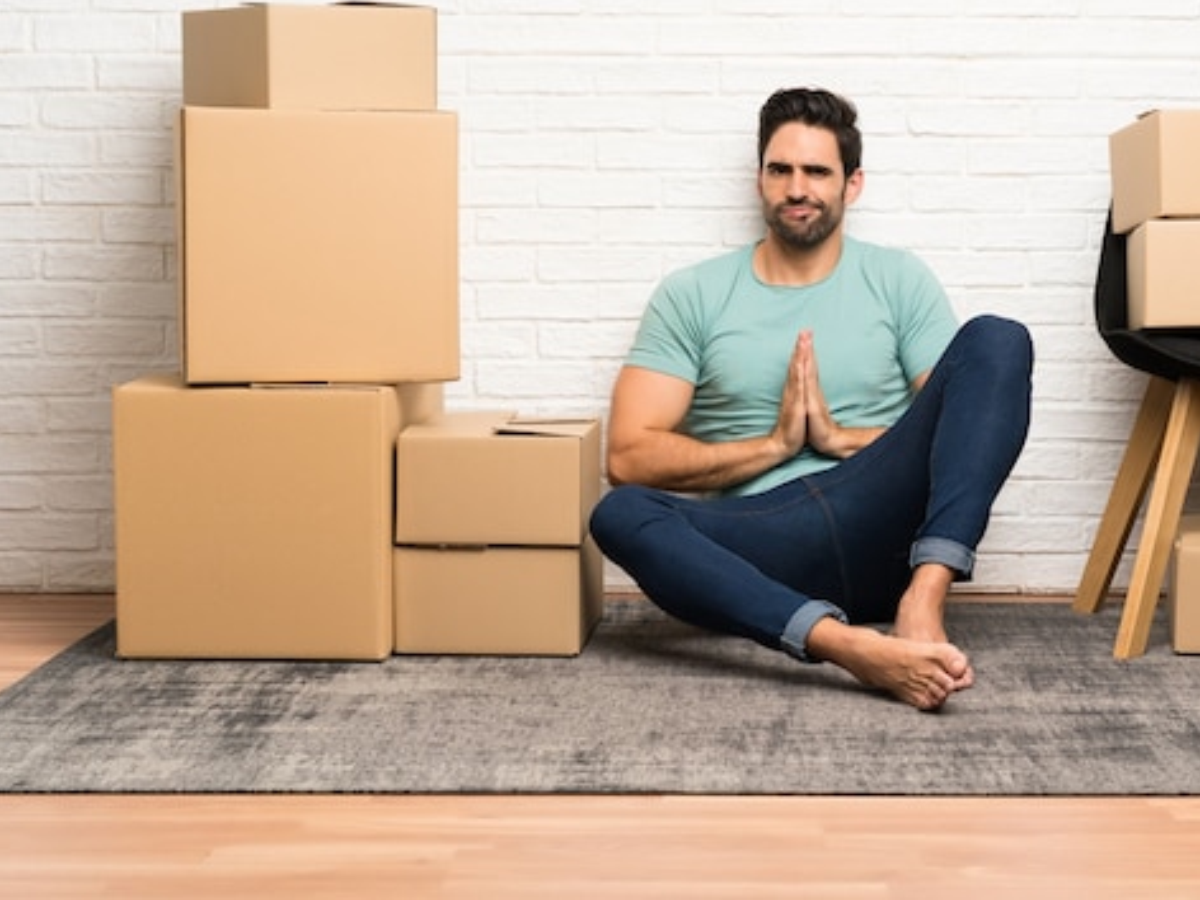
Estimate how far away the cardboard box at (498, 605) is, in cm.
280.1
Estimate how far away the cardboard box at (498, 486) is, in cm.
278.9
